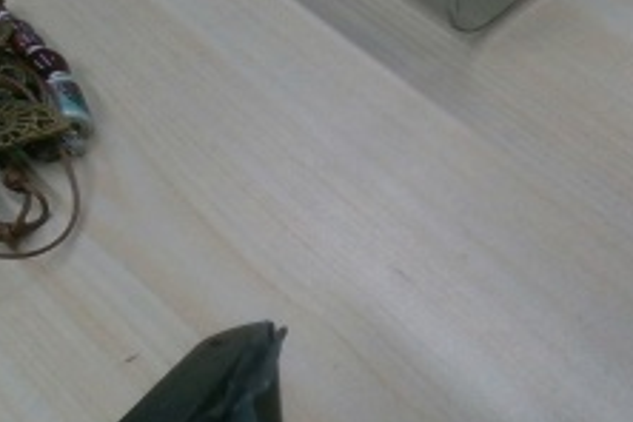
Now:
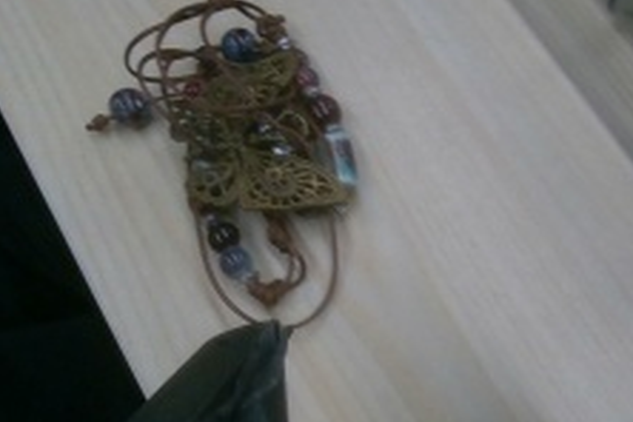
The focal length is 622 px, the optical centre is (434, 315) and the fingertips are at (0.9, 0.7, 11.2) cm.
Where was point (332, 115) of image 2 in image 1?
[55, 66]
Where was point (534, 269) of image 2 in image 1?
[276, 156]
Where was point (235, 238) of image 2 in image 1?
out of view
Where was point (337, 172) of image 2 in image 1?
[62, 107]
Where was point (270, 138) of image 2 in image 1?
out of view
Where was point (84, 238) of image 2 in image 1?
out of view
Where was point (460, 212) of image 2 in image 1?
[198, 124]
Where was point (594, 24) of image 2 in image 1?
out of view
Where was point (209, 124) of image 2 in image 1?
out of view
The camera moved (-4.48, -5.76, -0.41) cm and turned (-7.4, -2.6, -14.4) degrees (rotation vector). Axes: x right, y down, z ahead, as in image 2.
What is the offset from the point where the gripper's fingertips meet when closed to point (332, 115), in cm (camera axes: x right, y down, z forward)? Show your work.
Same point in image 1: (55, 66)
Lens distortion: small
Without the rotation = (55, 66) rotated by (7.4, 2.6, 14.4) degrees = (153, -114)
Parallax in y = -114 − 115 = -229 px
Pixels from centre = -114 − 315 = -429 px
Depth = (focal length × move down − pixels from centre × move ahead) / parallax = (622 × (-5.76) − (-429) × (-0.41)) / (-229) = (-3582.72 − 175.89) / (-229) = -3758.61 / (-229) = 16.4 cm
Right of the camera = (x − centre x) × depth / focal length = (332 − 434) × 16.4 / 622 = -2.7 cm
Down from the camera = (y − centre y) × depth / focal length = (115 − 315) × 16.4 / 622 = -5.3 cm
Offset = (right, down, depth) − fingertips = (-2.7, -5.3, 16.4) − (0.9, 0.7, 11.2) = (-3.6, -6.0, 5.2) cm
Would the fingertips close on that exact spot? no
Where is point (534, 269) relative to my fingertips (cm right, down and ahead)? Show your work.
Same point in image 1: (276, 156)
Lens distortion: small
Without the rotation = (276, 156) rotated by (7.4, 2.6, 14.4) degrees = (355, 37)
Parallax in y = 37 − 269 = -232 px
Pixels from centre = 37 − 315 = -278 px
Depth = (focal length × move down − pixels from centre × move ahead) / parallax = (622 × (-5.76) − (-278) × (-0.41)) / (-232) = (-3582.72 − 113.98) / (-232) = -3696.7 / (-232) = 15.9 cm
Right of the camera = (x − centre x) × depth / focal length = (534 − 434) × 15.9 / 622 = 2.6 cm
Down from the camera = (y − centre y) × depth / focal length = (269 − 315) × 15.9 / 622 = -1.2 cm
Offset = (right, down, depth) − fingertips = (2.6, -1.2, 15.9) − (0.9, 0.7, 11.2) = (1.7, -1.9, 4.7) cm
Would the fingertips close on that exact spot? no
